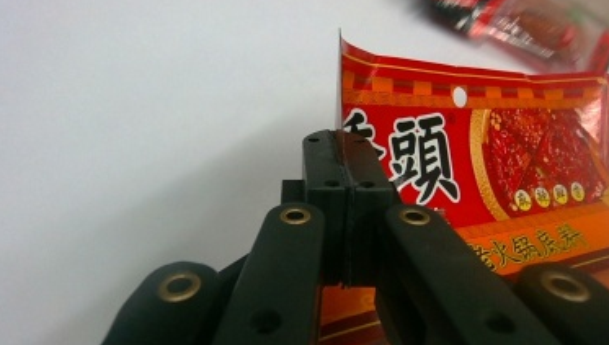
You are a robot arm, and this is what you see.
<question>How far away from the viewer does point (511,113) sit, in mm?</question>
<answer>147 mm</answer>
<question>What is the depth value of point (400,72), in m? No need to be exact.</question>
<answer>0.13 m</answer>
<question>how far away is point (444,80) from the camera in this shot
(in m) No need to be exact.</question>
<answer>0.13 m</answer>
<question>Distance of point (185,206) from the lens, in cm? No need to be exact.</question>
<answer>15 cm</answer>
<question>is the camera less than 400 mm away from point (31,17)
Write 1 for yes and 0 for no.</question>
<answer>1</answer>
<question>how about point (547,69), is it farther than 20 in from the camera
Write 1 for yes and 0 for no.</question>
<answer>0</answer>
